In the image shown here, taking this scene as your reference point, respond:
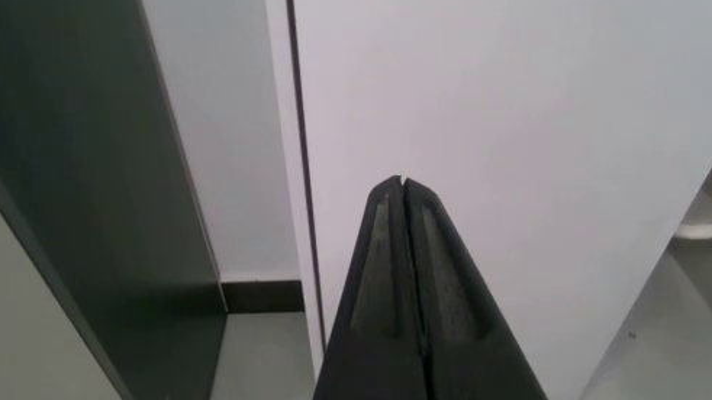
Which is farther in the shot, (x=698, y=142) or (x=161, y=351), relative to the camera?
(x=161, y=351)

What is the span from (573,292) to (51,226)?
0.34 metres

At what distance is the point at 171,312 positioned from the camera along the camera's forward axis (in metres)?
0.50

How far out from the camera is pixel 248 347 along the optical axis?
665mm

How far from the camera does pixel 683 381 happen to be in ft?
1.58

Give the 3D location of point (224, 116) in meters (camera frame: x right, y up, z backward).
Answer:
(-0.140, 0.088, -0.513)

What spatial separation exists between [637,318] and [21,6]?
0.62m

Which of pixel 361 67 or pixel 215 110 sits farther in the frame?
pixel 215 110

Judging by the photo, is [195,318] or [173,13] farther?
[195,318]

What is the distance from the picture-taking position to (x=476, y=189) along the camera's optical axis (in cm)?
25.7

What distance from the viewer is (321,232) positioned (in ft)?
0.89

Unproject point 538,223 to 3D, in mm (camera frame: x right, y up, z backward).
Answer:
(106, -14, -276)

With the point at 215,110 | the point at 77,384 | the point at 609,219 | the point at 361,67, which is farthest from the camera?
the point at 215,110

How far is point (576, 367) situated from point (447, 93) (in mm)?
279

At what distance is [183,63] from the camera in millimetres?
476

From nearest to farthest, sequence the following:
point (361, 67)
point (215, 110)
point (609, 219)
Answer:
point (361, 67), point (609, 219), point (215, 110)

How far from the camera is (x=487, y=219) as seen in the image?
271mm

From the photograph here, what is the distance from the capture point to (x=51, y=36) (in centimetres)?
31.3

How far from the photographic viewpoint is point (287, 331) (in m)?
0.68

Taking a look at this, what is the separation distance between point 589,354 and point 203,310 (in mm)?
439

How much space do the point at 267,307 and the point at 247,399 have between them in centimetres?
13.1

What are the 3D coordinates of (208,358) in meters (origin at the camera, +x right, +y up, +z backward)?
(-0.188, -0.202, -0.607)

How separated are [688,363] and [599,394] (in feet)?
0.36
